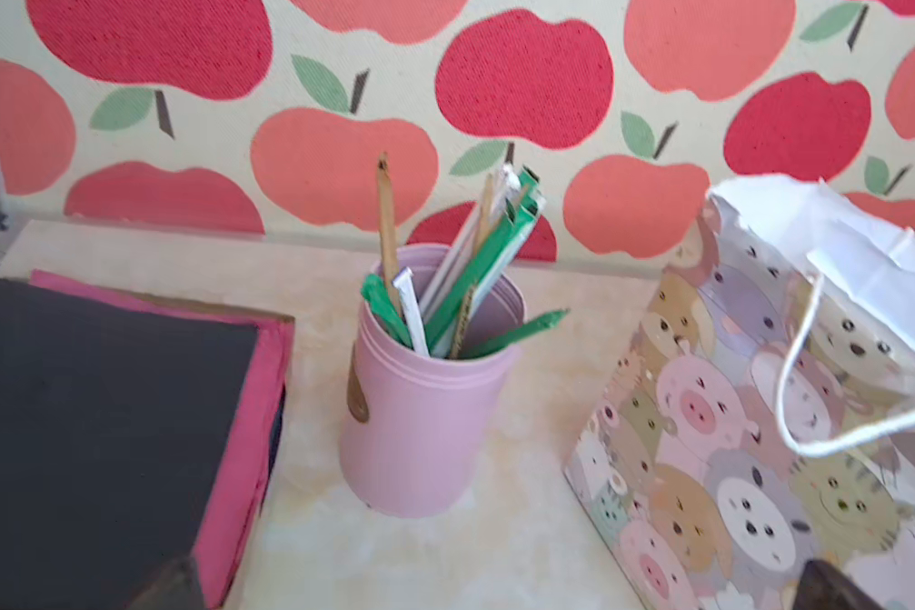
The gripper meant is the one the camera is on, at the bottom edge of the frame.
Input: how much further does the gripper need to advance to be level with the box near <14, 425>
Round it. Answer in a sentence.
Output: The gripper's remaining advance to be level with the box near <14, 425> is 23 cm.
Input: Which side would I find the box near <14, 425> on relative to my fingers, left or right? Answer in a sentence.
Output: Compared with the jaws, the box near <14, 425> is off to the left.
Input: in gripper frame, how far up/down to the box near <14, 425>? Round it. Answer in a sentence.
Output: In the tool frame, the vertical correction needed to align with the box near <14, 425> is 18 cm down.
